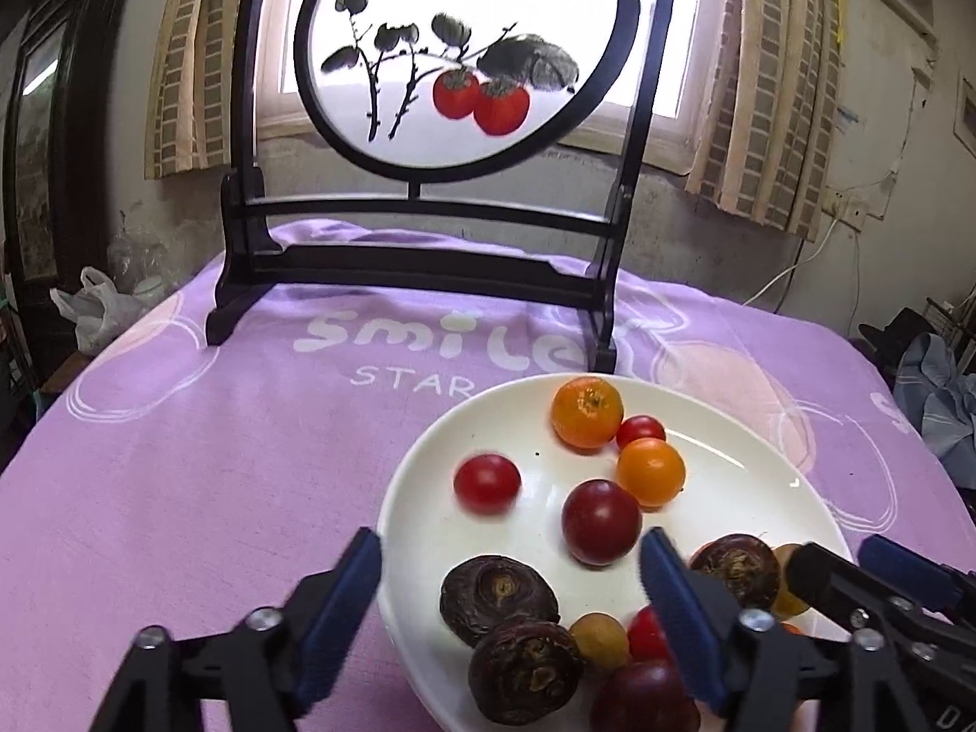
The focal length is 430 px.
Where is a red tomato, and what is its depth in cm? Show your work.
Position in the image: (487, 481)
Edge pixels: (454, 484), (520, 484)
Span in the image = 520 - 454 = 66 px
Actual span ≈ 3.3 cm
Distance from the camera = focal length * actual span / span in the image = 430 * 3.3 / 66 = 21.5 cm
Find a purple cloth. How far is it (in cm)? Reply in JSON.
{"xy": [191, 478], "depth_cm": 19.8}
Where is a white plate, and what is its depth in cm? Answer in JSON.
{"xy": [741, 488], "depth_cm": 24.7}
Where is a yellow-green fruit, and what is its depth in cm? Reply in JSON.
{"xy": [598, 634], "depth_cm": 14.7}
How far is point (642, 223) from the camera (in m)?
0.89
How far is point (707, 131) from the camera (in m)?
0.64
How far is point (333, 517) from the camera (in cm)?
20.4
